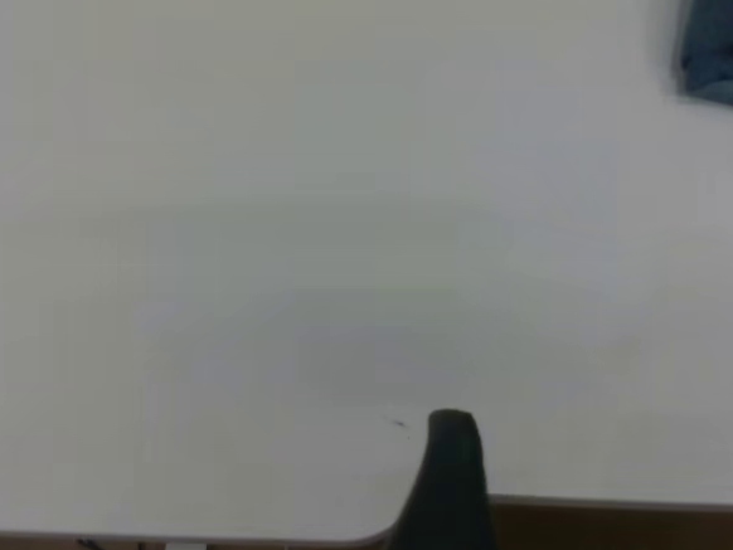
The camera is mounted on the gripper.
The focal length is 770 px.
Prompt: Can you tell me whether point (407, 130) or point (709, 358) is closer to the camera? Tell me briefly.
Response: Point (709, 358) is nearer the lens.

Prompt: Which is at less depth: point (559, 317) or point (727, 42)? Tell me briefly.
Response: It looks like point (559, 317) is nearer.

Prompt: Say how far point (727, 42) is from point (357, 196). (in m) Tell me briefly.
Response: I'd say 0.267 m.

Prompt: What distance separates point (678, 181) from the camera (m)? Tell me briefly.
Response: 0.486 m, roughly.

